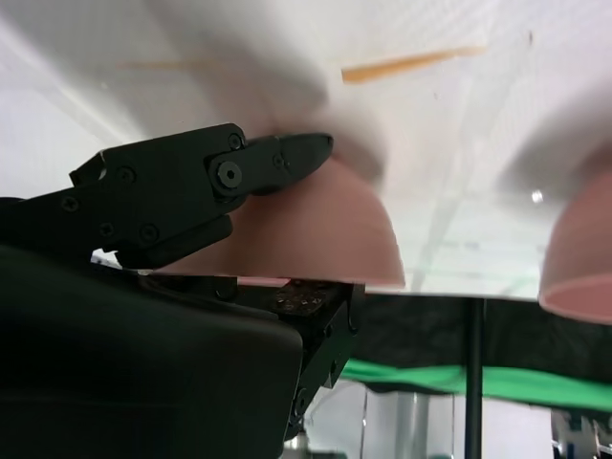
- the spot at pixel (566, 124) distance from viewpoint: 6 in
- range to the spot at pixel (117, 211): 3 in
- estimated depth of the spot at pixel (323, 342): 5 in
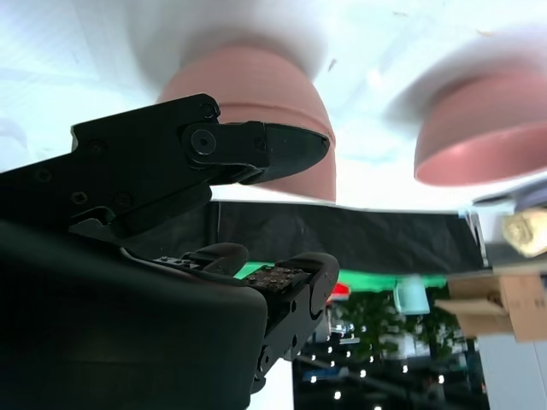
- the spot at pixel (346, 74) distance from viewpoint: 10 in
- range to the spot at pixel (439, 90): 11 in
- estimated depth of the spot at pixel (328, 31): 8 in
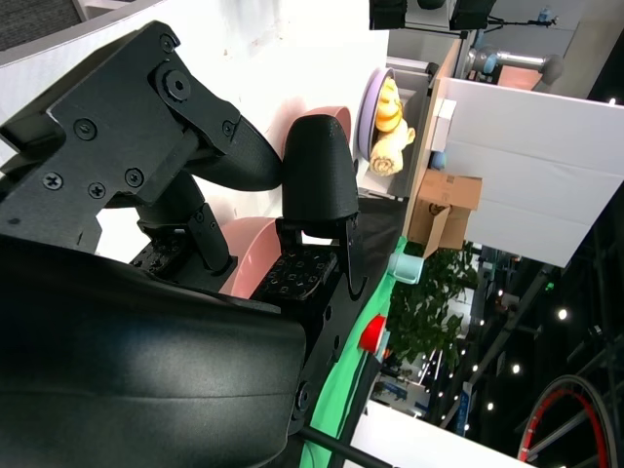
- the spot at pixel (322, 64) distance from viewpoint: 20 in
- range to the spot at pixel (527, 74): 88 in
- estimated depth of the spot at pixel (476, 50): 90 in
